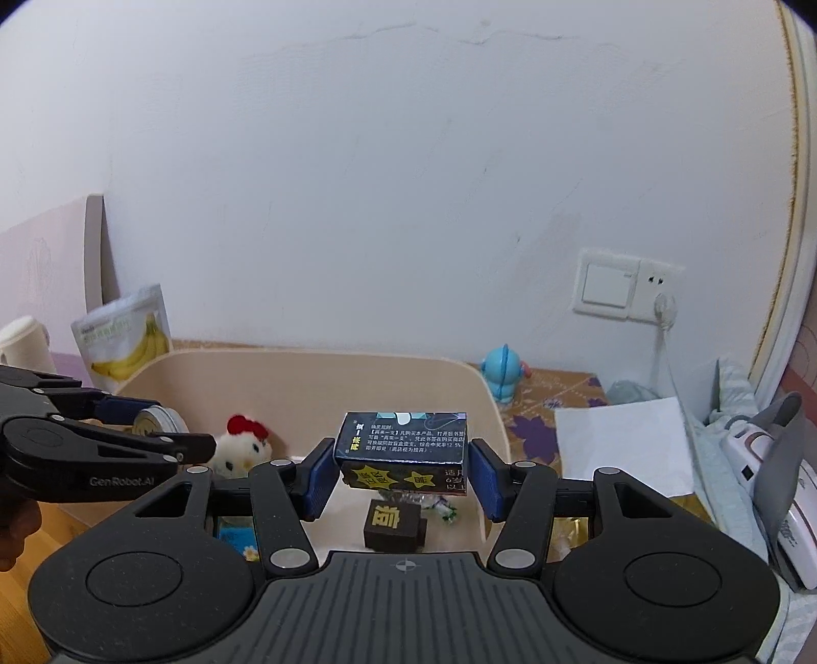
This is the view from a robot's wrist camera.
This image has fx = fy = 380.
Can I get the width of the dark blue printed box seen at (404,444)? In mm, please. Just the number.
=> 27
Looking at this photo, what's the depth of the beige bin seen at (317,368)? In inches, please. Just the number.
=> 12.2
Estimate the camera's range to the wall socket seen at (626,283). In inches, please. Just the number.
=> 17.5
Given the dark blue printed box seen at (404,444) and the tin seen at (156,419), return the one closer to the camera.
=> dark blue printed box
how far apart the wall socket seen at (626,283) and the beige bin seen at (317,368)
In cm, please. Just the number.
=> 40.8
